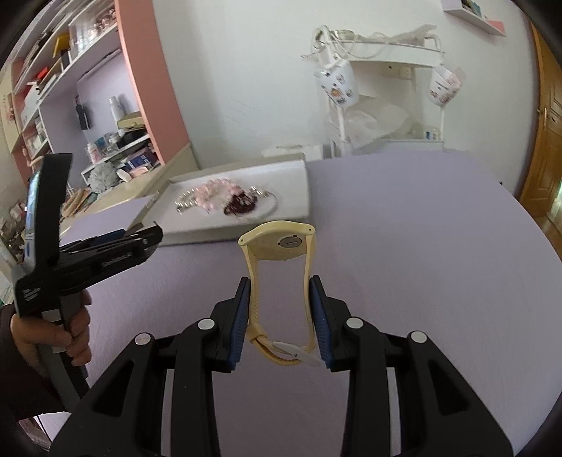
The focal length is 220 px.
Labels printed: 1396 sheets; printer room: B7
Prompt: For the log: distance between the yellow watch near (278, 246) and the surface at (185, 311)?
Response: 6 in or so.

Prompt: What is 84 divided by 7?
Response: 12

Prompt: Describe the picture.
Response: A gripper with black fingers is at a large greyish table with a white tray of beaded items, while a hand holds another black device at the left and shelves stand behind.

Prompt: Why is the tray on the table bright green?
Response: It isn't green; it's white.

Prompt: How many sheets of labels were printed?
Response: 1396 sheets of labels were printed.

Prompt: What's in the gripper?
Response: A yellowish band-like loop

